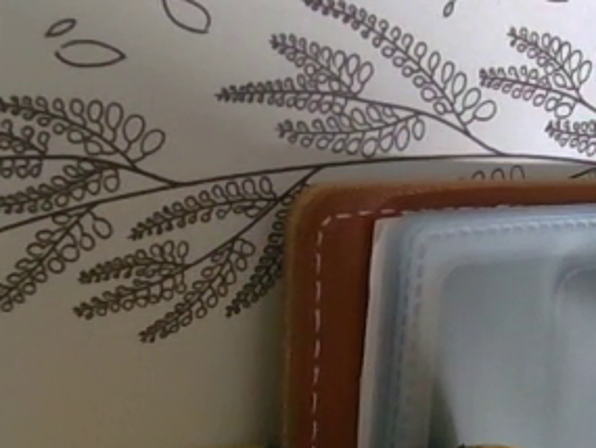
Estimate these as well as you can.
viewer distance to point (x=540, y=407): 0.10 meters
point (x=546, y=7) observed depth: 0.10 meters
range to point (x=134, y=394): 0.09 meters
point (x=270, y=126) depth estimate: 0.09 meters
